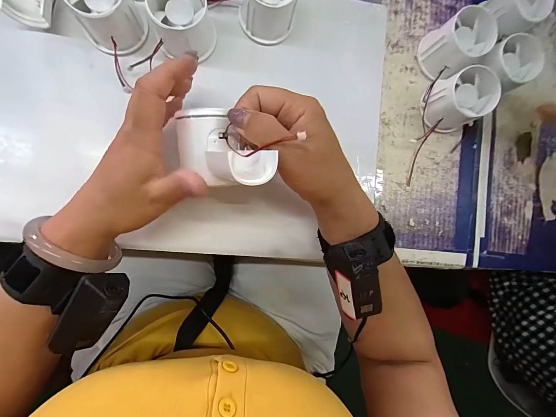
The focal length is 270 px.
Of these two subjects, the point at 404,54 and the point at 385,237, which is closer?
the point at 385,237

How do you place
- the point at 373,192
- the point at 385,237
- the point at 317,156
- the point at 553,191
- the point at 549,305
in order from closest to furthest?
the point at 317,156 < the point at 385,237 < the point at 373,192 < the point at 553,191 < the point at 549,305

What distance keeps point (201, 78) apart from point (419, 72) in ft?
0.807

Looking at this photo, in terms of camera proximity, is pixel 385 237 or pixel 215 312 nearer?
pixel 385 237

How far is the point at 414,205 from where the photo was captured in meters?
0.318

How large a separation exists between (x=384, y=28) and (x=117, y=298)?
0.378 meters

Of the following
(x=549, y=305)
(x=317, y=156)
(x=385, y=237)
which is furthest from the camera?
(x=549, y=305)

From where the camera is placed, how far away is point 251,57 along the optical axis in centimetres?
29.5

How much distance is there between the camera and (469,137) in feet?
1.060

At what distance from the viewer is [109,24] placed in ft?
0.789

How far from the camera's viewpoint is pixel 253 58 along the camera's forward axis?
29.6 cm

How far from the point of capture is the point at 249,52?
29.5 centimetres

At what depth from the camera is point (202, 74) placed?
0.281m

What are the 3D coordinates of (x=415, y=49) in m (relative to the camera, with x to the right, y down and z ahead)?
(0.159, -0.184, 0.316)

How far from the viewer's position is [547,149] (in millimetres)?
347

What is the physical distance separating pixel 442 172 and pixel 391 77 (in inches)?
4.99

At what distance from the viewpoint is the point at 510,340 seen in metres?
0.582

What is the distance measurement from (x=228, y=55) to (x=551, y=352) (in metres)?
0.750

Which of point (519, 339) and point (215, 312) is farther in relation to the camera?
point (519, 339)

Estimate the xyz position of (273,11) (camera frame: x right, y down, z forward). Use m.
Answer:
(-0.004, -0.184, 0.255)

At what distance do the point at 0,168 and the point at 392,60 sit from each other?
0.418 meters

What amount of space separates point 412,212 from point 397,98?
0.132 metres

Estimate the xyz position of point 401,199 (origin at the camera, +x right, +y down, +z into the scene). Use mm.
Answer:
(143, -11, 315)
